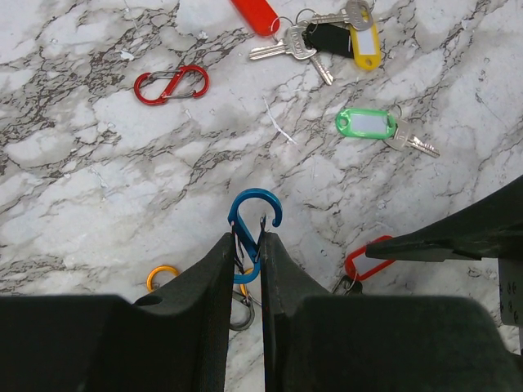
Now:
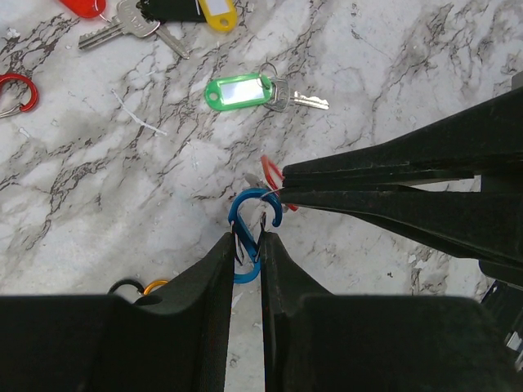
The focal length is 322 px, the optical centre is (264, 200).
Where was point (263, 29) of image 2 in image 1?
[398, 75]
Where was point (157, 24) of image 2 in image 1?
[314, 51]
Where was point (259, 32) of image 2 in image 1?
[394, 77]
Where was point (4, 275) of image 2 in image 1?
[140, 225]
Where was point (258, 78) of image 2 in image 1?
[385, 116]
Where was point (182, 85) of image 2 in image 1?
[319, 106]
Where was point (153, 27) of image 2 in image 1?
[310, 53]
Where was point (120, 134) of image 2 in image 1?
[260, 134]
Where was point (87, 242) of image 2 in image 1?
[209, 217]
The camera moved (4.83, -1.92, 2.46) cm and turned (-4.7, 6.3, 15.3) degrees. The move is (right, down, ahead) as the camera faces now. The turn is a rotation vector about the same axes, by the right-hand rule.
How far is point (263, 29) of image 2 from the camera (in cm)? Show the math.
Same point in image 1: (398, 75)
Lens distortion: small
Without the rotation = (398, 75) rotated by (4.7, -6.3, -15.3) degrees = (322, 22)
Parallax in x = 322 - 263 = 59 px
Pixels from centre = 322 - 264 = 58 px
Depth = (focal length * move right - pixels from centre * move ahead) / parallax = (322 * 4.83 - 58 * 2.46) / 59 = (1555.26 - 142.68) / 59 = 1412.58 / 59 = 23.9 cm
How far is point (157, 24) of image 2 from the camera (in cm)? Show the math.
Same point in image 1: (314, 51)
Lens distortion: small
Without the rotation = (314, 51) rotated by (4.7, -6.3, -15.3) degrees = (234, 15)
Parallax in x = 234 - 157 = 77 px
Pixels from centre = 234 - 264 = -30 px
Depth = (focal length * move right - pixels from centre * move ahead) / parallax = (322 * 4.83 - (-30) * 2.46) / 77 = (1555.26 - (-73.8)) / 77 = 1629.06 / 77 = 21.2 cm
